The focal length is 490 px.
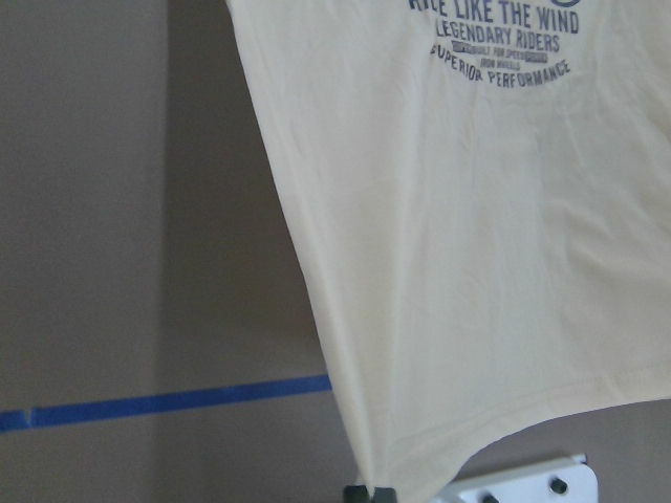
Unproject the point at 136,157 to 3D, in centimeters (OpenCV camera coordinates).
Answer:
(-10.8, -5.2, 26.4)

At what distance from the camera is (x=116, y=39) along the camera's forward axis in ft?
0.86

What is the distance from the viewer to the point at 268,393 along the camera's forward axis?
0.28m

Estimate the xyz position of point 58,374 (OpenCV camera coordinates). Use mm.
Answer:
(-142, 62, 249)

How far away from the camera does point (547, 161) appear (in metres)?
0.34

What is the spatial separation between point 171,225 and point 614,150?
317 mm

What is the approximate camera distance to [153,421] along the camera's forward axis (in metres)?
0.26

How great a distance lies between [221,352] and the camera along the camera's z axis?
0.910 feet

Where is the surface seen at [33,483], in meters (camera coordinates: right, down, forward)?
(-0.152, 0.115, 0.243)

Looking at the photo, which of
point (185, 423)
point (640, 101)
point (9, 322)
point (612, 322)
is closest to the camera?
point (9, 322)

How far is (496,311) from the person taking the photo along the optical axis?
1.043 ft

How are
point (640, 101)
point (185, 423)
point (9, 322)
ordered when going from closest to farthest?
point (9, 322), point (185, 423), point (640, 101)

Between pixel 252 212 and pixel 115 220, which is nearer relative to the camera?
pixel 115 220

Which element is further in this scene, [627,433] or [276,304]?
[627,433]

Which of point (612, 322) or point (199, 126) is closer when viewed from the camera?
point (199, 126)

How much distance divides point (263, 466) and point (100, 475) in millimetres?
87

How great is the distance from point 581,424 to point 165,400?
0.30 metres

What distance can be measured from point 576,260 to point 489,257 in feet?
0.24

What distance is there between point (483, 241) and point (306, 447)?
169mm

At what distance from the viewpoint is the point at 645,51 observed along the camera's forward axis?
38.1 cm

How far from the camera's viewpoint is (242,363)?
281 mm

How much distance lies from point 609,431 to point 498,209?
0.674 ft

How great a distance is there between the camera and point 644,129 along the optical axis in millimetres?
372
